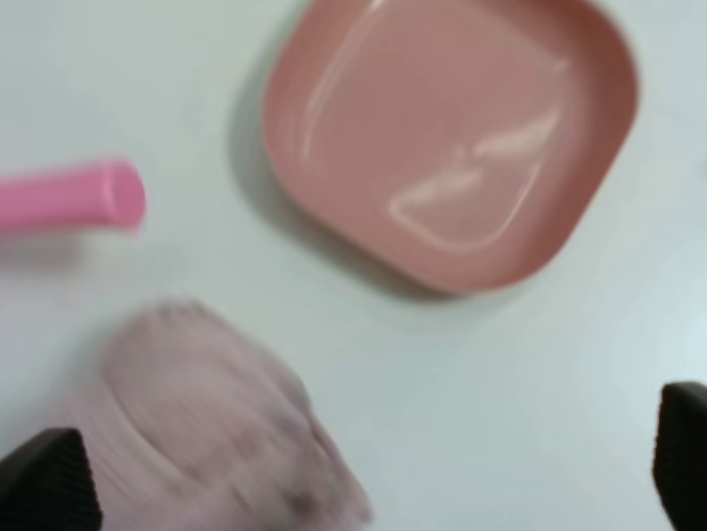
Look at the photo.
Can you tell how far the spot at pixel <394, 298> is from the camera?
Answer: 29 centimetres
Can you tell how far the spot at pixel <697, 28> is from the camera?
Answer: 32 centimetres
Can you tell how far the spot at pixel <613, 75> is from the camera?
Answer: 32 centimetres
Can you tell how far the spot at pixel <16, 237> is from the camera?
Answer: 28 centimetres
Can you tell how far the spot at pixel <563, 309> is from the camera?
Answer: 29 centimetres
Can you tell how far the spot at pixel <292, 94> is from the camera?
Answer: 30 centimetres
What's the depth of the spot at pixel <374, 340> in this frame?
Answer: 28 centimetres
